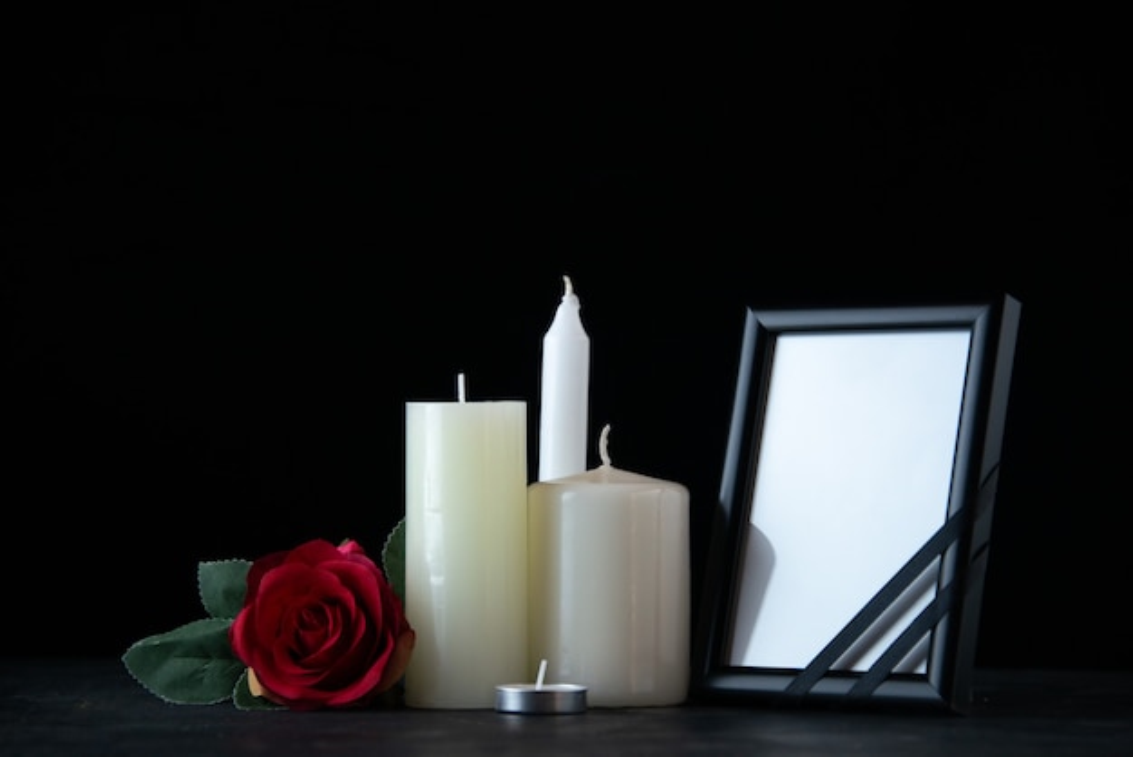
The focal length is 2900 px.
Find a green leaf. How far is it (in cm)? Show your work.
Pixel: (187, 663)
Opposite edges: (125, 665), (243, 663)
Size in the image = √((243 − 125)² + (665 − 663)²) = 118 px
True size ≈ 5.0 cm
Distance from the camera = focal length × true size / size in the image = 2900 × 5.0 / 118 = 122.9 cm
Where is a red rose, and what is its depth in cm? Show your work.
Pixel: (321, 627)
Opposite edges: (245, 602), (408, 658)
Size in the image = √((408 − 245)² + (658 − 602)²) = 172 px
True size ≈ 7.1 cm
Distance from the camera = focal length × true size / size in the image = 2900 × 7.1 / 172 = 119.7 cm
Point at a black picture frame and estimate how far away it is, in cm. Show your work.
Pixel: (922, 553)
Opposite edges: (802, 701), (911, 306)
Size in the image = √((911 − 802)² + (701 − 306)²) = 410 px
True size ≈ 17.3 cm
Distance from the camera = focal length × true size / size in the image = 2900 × 17.3 / 410 = 122.4 cm
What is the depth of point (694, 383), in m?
1.532
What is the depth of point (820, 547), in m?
1.233
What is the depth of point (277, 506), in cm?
154.0
